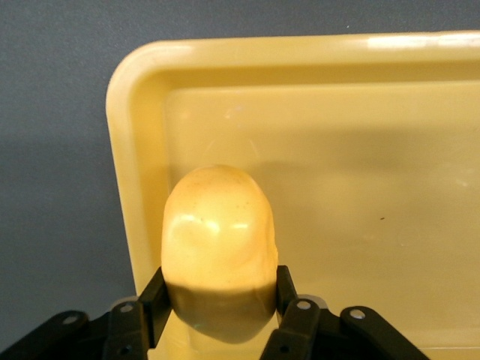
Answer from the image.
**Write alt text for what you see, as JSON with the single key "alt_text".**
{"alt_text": "A smooth, rounded yellow object between two black gripper fingers, above a yellow tray on a dark grey surface."}

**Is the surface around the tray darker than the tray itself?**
Yes, the grey surface is darker than the tray.

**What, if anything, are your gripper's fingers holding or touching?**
They appear to be holding a smooth, rounded yellow object that looks like a potato.

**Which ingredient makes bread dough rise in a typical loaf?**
Yeast

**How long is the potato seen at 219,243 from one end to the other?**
87 mm.

